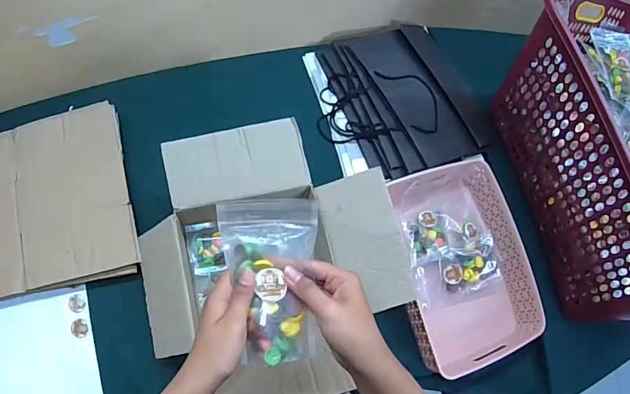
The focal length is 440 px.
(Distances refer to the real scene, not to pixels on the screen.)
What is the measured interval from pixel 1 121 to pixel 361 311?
0.742m

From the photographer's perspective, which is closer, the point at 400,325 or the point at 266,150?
the point at 266,150

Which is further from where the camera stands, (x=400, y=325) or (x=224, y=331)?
(x=400, y=325)

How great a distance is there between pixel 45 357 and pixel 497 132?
0.915 m

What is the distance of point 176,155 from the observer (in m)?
0.592

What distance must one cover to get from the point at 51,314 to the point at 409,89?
746mm

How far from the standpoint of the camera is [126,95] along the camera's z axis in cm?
74.2

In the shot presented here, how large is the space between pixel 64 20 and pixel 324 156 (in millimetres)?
511

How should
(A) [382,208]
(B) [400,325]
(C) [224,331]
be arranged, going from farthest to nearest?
(B) [400,325], (A) [382,208], (C) [224,331]

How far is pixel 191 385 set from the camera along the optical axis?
14.23 inches

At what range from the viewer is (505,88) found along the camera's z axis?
0.762 meters

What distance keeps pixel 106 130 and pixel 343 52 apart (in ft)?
1.538

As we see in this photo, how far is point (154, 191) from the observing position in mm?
681

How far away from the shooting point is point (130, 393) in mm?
561

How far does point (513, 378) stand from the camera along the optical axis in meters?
0.645

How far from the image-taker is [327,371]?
0.496m

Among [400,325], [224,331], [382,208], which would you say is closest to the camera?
[224,331]

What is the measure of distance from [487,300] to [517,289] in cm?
7.2

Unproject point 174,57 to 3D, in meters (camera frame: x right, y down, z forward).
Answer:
(-0.252, -0.267, 0.757)

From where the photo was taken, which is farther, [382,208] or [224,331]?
[382,208]

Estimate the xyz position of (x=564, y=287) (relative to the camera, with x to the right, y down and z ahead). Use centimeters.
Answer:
(46.4, 14.4, 69.0)

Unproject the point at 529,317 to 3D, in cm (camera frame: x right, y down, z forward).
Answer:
(39.2, 19.6, 68.7)

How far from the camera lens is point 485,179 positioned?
754mm
